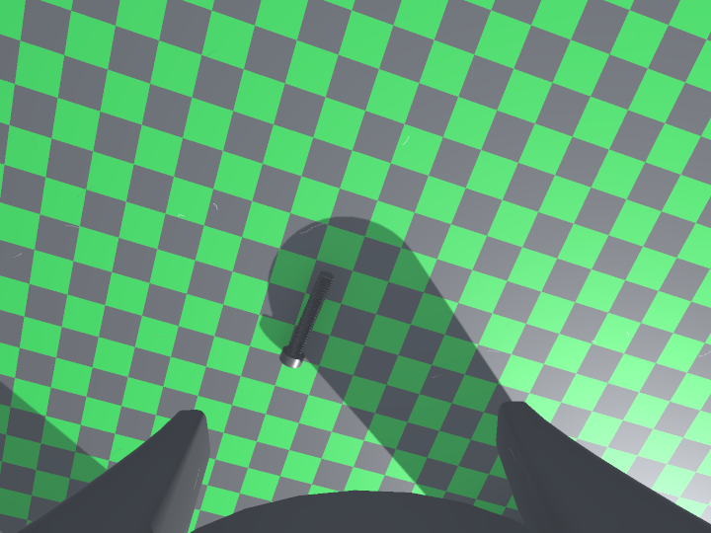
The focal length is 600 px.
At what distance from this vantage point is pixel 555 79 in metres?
0.205

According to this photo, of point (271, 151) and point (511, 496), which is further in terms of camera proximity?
point (511, 496)

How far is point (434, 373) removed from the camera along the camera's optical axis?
0.802 ft

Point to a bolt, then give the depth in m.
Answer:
(306,322), 0.228 m

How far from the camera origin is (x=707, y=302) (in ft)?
0.770

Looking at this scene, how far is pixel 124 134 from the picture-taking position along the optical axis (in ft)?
0.687

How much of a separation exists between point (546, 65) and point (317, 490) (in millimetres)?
196

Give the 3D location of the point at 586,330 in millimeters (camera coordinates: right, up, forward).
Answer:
(92, -25, 238)

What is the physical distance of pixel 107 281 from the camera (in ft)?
0.750

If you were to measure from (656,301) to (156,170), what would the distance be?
196 mm

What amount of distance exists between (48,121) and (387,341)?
0.481 feet

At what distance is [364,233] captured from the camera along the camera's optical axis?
22.3cm

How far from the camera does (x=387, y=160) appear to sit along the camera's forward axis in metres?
0.214

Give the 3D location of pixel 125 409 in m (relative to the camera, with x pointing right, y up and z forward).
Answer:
(-0.095, -0.059, 0.249)

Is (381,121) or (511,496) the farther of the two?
(511,496)

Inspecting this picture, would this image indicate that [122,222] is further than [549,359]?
No

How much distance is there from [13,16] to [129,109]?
0.045 m

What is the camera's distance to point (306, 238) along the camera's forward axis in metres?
0.223
